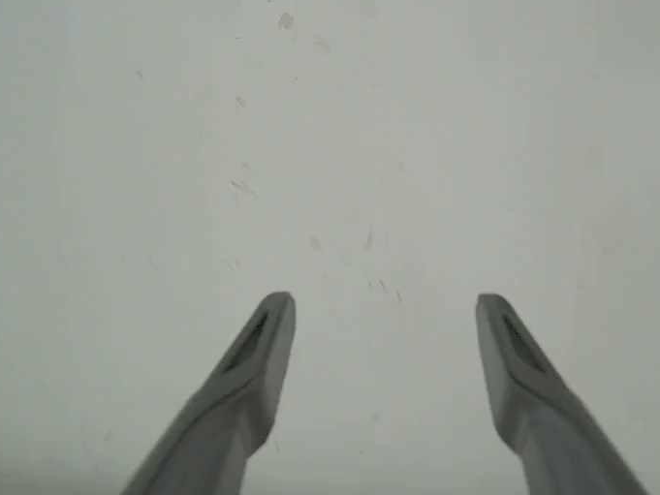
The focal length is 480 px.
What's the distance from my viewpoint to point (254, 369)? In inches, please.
3.6in

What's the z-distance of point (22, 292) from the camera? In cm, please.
66.7cm

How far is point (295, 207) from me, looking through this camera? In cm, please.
57.6cm

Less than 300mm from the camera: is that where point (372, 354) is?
no

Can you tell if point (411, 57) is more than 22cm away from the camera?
yes

